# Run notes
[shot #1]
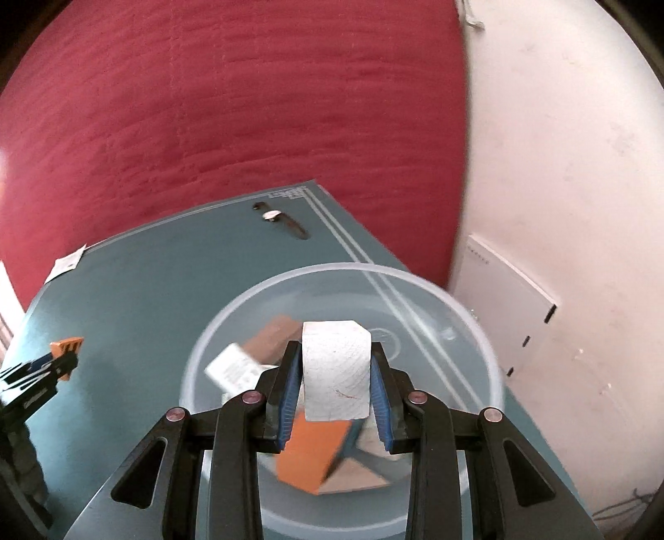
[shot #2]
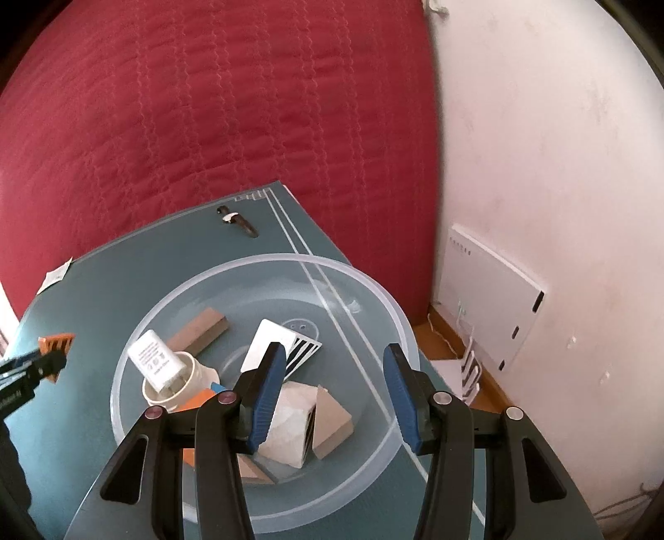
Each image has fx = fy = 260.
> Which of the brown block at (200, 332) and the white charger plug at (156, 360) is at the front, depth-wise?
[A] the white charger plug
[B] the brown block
A
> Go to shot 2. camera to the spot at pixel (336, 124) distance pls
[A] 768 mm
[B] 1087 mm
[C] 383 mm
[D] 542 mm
D
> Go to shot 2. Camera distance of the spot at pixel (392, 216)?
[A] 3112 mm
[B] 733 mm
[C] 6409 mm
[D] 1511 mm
B
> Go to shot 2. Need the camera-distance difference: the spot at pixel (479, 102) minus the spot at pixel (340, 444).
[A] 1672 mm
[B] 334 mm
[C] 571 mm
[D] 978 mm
B
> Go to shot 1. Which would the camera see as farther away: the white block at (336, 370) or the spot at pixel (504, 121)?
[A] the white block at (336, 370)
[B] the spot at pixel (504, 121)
B
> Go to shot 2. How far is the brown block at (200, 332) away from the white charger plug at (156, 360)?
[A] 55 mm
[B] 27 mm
A
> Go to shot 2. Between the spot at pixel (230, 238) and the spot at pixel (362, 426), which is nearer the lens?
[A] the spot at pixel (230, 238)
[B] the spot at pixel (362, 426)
B
